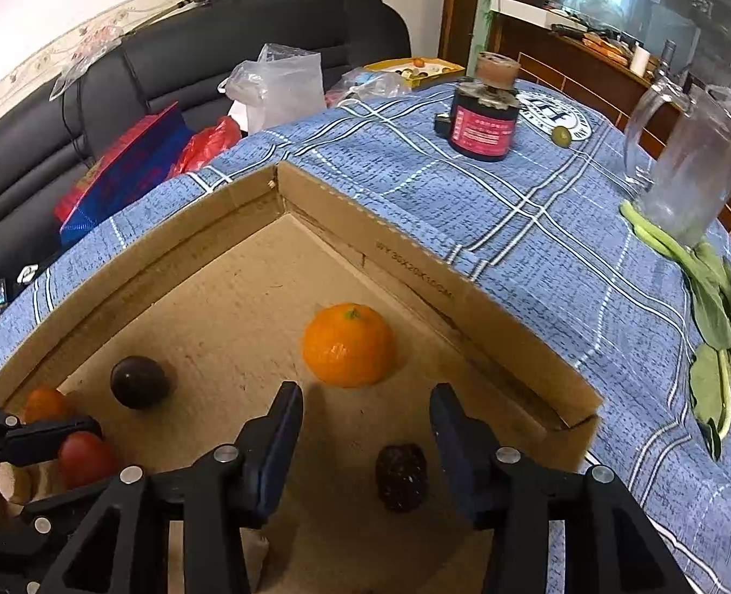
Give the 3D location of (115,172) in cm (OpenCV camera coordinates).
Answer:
(-44.2, -22.4, 43.6)

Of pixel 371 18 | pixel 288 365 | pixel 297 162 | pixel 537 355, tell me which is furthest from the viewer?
pixel 371 18

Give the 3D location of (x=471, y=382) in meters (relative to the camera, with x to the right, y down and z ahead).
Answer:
(0.048, 0.039, 0.141)

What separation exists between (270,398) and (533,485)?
0.109m

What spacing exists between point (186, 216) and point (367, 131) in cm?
16.3

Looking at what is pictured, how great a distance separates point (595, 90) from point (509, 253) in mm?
803

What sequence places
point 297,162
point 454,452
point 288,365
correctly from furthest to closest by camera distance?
point 297,162
point 288,365
point 454,452

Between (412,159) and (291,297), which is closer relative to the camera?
(291,297)

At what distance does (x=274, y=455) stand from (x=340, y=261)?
117 mm

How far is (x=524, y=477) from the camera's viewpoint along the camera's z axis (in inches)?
2.53

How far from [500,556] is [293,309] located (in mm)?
138

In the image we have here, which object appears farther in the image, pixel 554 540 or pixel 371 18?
pixel 371 18

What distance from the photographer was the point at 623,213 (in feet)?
0.733

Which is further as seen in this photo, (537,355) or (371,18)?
(371,18)

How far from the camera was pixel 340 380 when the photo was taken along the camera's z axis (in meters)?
0.127

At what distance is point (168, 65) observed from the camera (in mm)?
611

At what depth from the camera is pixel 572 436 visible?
0.104m

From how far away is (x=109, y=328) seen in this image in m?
0.145

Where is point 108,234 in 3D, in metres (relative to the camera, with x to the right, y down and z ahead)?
(-0.185, -0.046, 0.183)

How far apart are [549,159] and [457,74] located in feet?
2.837

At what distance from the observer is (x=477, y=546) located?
0.100m

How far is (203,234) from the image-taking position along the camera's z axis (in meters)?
0.168

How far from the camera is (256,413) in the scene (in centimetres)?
13.0
